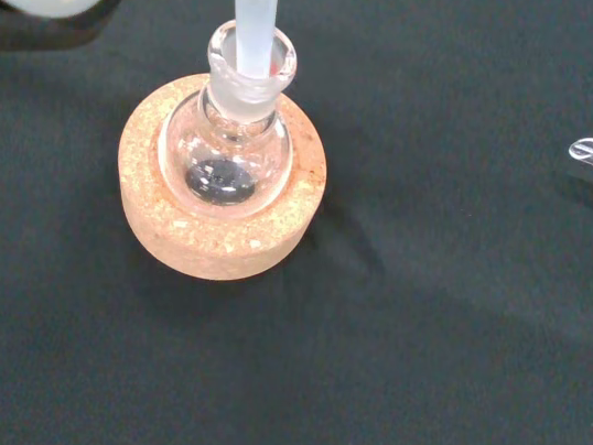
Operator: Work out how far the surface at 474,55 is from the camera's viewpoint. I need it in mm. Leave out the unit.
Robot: 340
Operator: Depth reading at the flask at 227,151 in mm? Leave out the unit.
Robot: 233
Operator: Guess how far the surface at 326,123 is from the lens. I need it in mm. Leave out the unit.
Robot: 305
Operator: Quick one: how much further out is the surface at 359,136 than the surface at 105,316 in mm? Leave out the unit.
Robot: 57
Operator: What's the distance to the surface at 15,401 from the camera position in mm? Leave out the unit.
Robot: 231
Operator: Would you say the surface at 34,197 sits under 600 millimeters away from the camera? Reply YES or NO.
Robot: YES
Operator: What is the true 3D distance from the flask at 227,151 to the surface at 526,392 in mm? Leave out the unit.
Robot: 152
